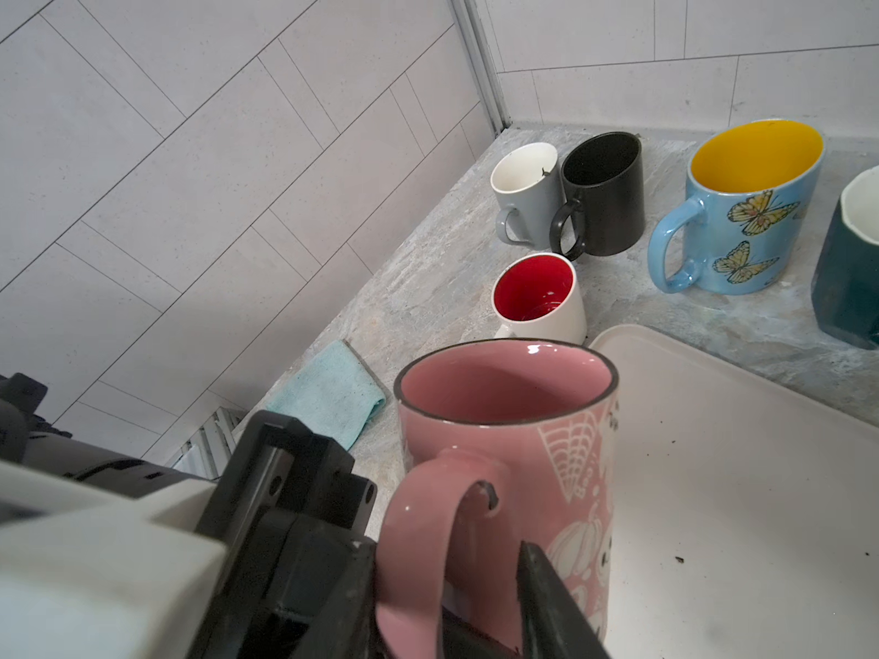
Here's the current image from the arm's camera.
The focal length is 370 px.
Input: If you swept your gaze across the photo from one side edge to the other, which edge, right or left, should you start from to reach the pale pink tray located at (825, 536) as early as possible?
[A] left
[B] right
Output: [B] right
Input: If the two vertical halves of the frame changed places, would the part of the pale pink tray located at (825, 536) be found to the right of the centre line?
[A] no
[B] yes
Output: [A] no
